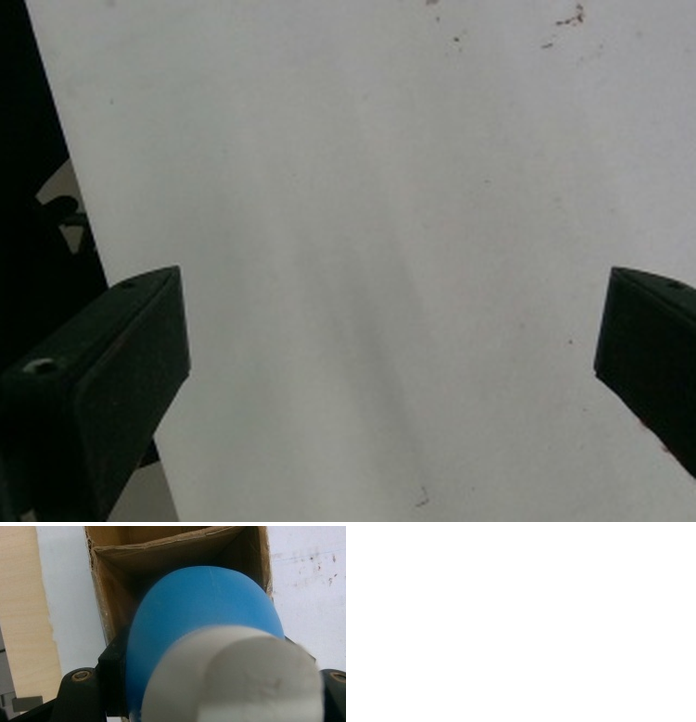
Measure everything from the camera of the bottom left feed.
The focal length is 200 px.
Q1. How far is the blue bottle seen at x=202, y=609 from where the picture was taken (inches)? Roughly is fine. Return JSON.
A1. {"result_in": 3}

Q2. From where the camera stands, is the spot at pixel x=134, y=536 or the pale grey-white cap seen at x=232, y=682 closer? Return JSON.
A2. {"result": "pale grey-white cap seen at x=232, y=682"}

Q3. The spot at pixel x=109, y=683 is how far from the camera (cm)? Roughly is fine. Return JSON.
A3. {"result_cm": 9}

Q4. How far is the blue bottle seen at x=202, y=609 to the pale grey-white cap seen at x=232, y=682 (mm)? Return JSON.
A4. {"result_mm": 32}

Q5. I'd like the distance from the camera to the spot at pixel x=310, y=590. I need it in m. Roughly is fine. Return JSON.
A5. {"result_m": 0.28}

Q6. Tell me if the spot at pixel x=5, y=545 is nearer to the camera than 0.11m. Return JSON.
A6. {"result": false}

